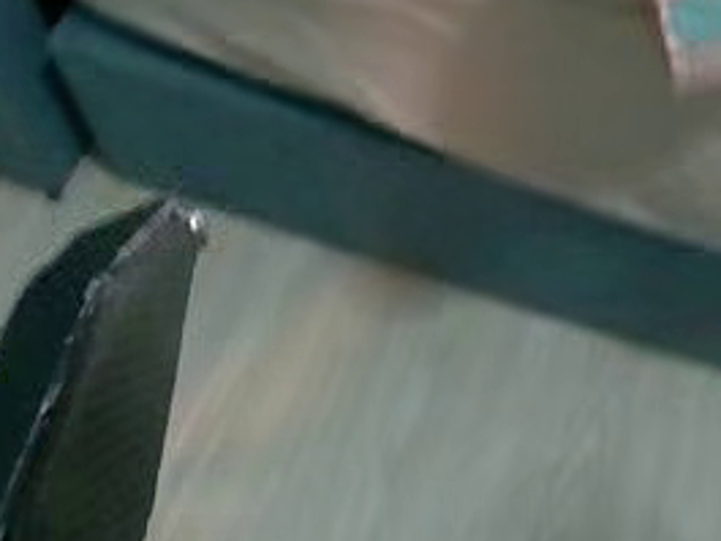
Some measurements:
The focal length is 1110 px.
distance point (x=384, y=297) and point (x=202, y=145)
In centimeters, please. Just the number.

19.2

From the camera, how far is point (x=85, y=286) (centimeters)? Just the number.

8.9

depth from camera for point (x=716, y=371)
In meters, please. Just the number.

0.860

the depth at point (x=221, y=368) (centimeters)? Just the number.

91.2

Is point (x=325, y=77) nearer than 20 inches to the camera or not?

no

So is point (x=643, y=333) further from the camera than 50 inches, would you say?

no

